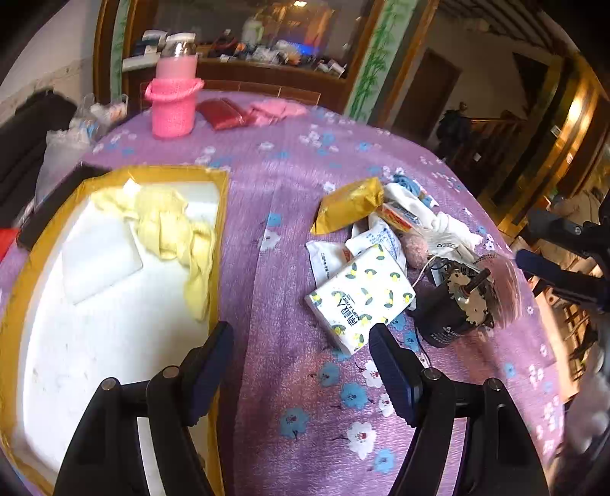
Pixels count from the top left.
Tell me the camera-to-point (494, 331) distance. 221 mm
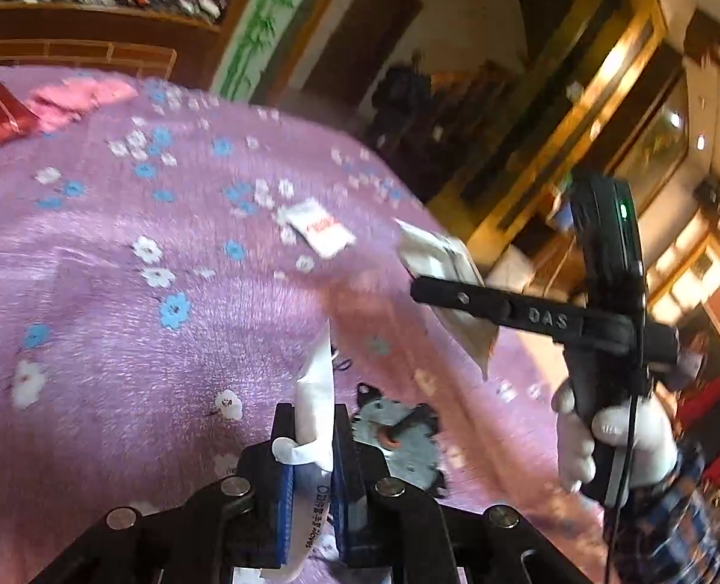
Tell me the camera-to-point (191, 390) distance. 189 mm
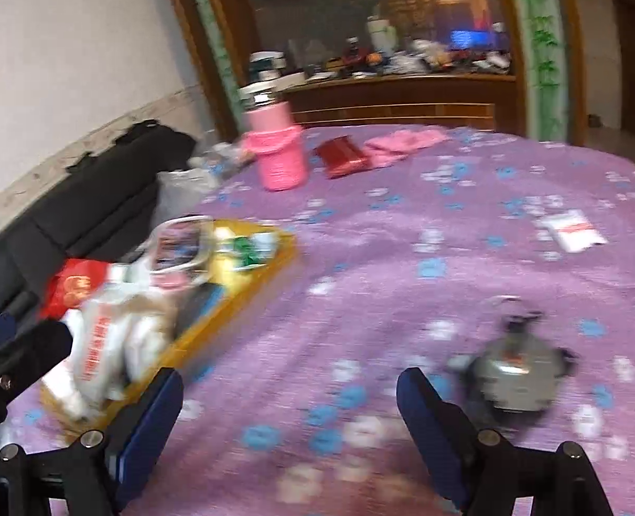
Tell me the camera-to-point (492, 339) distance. 225 mm
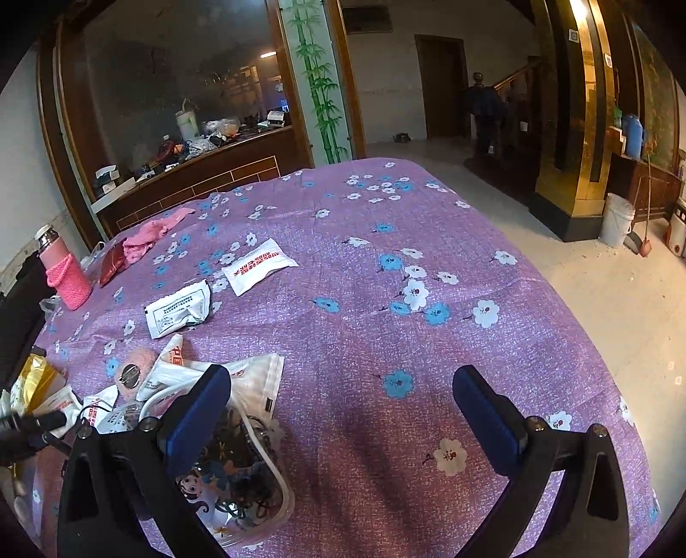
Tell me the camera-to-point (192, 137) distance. 995 mm
